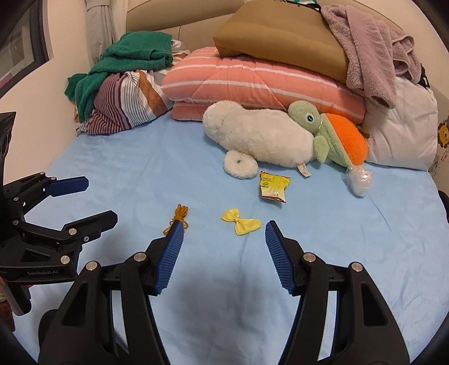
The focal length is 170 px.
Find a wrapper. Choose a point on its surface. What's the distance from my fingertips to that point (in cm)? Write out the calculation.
Where the fingertips would meet: pixel (225, 228), depth ≈ 12.9 cm
Wrapper: pixel (273, 187), depth ≈ 31.8 cm
Ahead = object depth - fingertip depth = 31.8 - 12.9 = 18.9 cm
Right of the fingertips ≈ 9.1 cm
Down from the fingertips ≈ -2.4 cm
Total distance = √(ahead² + right² + down²) = √(18.9² + 9.1² + (-2.4)²) = 21.1 cm
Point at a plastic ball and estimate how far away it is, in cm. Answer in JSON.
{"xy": [359, 180], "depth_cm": 29.4}
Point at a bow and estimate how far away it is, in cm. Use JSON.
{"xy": [240, 222], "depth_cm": 30.0}
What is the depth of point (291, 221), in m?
0.299
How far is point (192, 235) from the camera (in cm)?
29.5
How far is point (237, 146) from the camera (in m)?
0.382
